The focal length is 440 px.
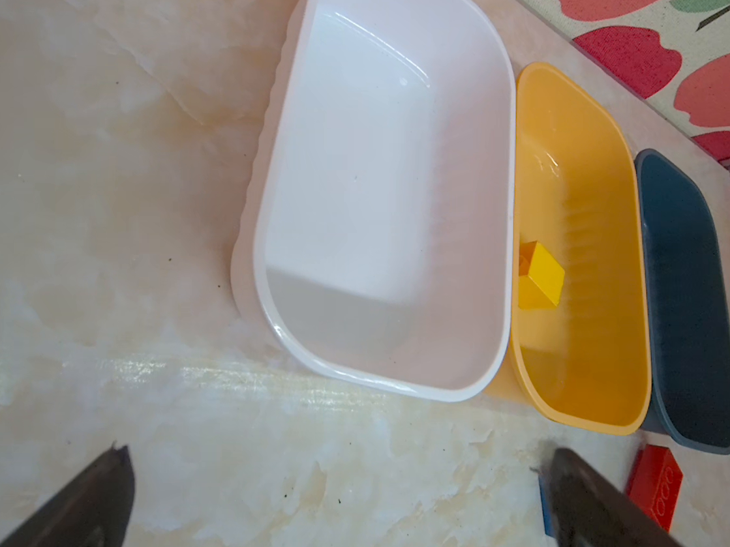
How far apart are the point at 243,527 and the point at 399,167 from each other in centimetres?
22.6

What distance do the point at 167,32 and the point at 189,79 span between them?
2.7 centimetres

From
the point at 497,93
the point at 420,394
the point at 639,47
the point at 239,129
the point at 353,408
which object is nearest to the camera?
the point at 420,394

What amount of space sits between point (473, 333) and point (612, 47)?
494 millimetres

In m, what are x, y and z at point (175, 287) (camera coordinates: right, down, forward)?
(-0.097, 0.006, 0.220)

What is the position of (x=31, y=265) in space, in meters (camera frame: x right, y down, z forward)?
(-0.147, -0.004, 0.185)

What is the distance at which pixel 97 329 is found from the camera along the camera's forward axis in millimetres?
198

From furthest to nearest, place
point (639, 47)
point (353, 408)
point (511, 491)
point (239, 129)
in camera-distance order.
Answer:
point (639, 47), point (511, 491), point (353, 408), point (239, 129)

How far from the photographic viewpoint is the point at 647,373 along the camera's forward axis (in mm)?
352

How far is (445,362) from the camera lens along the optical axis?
0.273m

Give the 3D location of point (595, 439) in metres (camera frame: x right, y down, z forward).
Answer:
(0.202, 0.134, 0.419)

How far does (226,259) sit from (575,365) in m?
0.308

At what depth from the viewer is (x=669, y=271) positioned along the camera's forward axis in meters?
0.505

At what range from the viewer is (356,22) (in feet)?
0.983

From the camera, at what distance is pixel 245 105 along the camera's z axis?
253mm

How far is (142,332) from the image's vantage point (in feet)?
0.687

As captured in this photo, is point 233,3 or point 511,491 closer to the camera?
point 233,3

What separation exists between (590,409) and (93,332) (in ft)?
1.112

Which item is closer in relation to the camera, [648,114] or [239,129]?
[239,129]

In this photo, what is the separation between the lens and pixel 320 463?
0.258 m

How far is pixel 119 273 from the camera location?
205 millimetres

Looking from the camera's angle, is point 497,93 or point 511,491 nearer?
point 497,93

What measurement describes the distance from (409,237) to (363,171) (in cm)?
5.6
